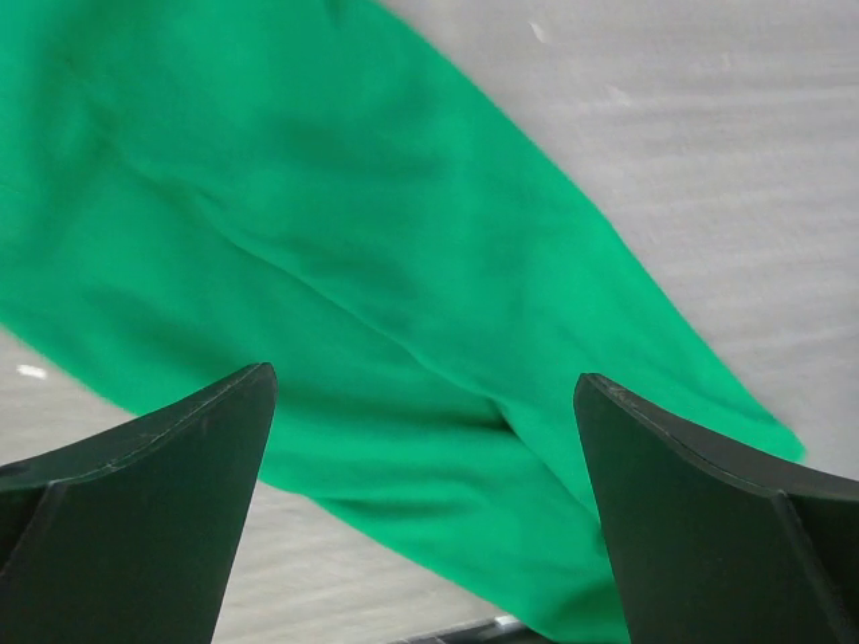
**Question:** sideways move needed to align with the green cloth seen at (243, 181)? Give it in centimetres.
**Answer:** left by 7.6 centimetres

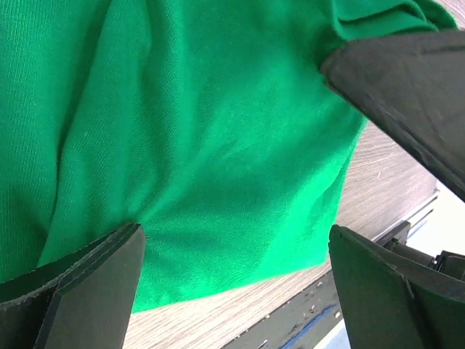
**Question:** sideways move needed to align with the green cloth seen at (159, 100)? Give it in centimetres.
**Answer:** left by 2.7 centimetres

